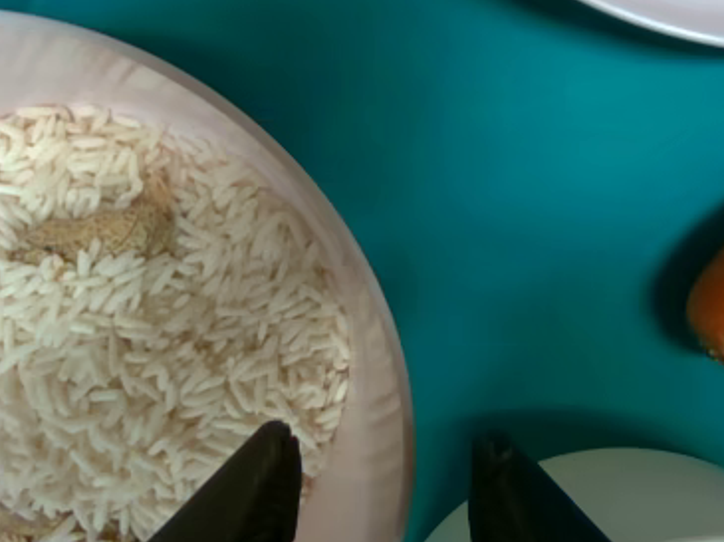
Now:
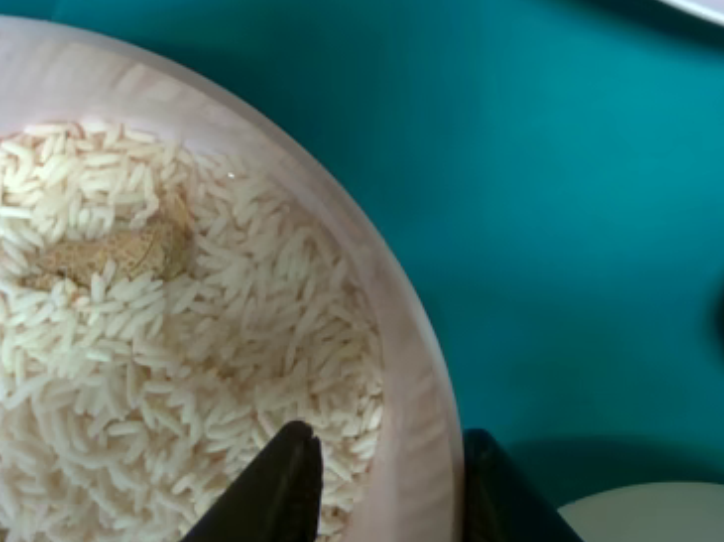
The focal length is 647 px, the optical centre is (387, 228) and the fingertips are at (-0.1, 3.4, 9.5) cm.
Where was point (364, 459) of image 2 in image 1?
[328, 429]
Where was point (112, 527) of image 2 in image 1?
[91, 484]
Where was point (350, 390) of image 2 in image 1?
[317, 364]
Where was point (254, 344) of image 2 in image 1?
[229, 319]
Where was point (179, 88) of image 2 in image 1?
[160, 79]
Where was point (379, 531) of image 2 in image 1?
[342, 497]
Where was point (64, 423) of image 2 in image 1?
[48, 389]
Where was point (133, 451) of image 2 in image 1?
[113, 416]
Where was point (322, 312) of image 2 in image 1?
[293, 292]
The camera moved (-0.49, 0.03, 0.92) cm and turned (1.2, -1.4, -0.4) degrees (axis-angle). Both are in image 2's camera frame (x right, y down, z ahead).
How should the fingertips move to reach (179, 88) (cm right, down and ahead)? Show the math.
Match in image 1: (160, 79)
Lens distortion: small
Without the rotation = (160, 79) rotated by (-1.2, 1.4, 0.4) degrees = (180, 93)
Shift in y = 93 − 88 = 5 px, too small to triangulate
Depth ≈ 9.7 cm
Right of the camera = (x − centre x) × depth / focal length = (179 − 387) × 9.7 / 647 = -3.1 cm
Down from the camera = (y − centre y) × depth / focal length = (88 − 228) × 9.7 / 647 = -2.1 cm
Offset = (right, down, depth) − fingertips = (-3.1, -2.1, 9.7) − (-0.1, 3.4, 9.5) = (-3.0, -5.5, 0.2) cm
Is that point where the fingertips would close? no
